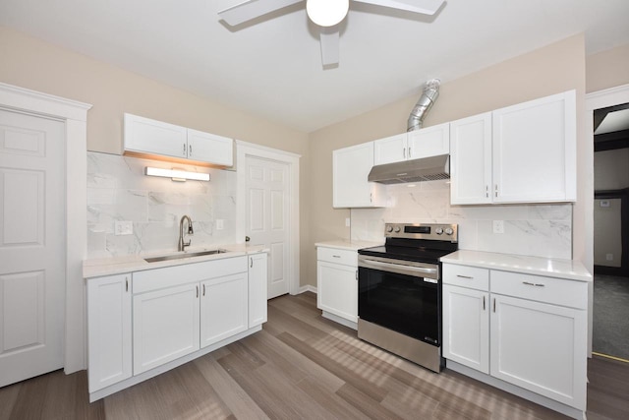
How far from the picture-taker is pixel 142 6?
1.63 meters

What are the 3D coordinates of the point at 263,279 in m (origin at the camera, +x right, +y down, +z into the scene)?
(-0.57, 0.79, 2.73)

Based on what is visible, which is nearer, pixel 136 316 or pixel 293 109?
pixel 136 316

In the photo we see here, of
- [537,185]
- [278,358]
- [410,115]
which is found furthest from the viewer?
[410,115]

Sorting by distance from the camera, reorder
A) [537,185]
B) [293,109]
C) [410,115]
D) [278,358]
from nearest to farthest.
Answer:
1. [537,185]
2. [278,358]
3. [410,115]
4. [293,109]

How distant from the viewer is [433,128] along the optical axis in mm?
2344

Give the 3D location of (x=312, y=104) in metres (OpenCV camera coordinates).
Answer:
(-0.03, -1.36, 3.13)

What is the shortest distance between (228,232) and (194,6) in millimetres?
2236

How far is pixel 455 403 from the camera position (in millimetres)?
1688

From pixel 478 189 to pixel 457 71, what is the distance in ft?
4.03

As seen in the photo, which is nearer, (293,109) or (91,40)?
(91,40)

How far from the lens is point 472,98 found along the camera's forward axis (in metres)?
2.42

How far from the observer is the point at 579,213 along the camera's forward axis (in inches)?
75.2

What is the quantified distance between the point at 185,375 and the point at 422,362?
2.00 m

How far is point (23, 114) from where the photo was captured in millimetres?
1917

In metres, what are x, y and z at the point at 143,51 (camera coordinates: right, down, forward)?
(-1.48, -1.37, 2.09)

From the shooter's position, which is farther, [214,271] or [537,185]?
[214,271]

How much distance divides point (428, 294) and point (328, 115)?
8.69 ft

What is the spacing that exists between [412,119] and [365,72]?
71 cm

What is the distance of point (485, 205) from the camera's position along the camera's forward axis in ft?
7.49

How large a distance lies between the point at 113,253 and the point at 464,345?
3150 millimetres

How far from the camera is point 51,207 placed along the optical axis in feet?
6.67

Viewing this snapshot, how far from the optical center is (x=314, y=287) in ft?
13.2
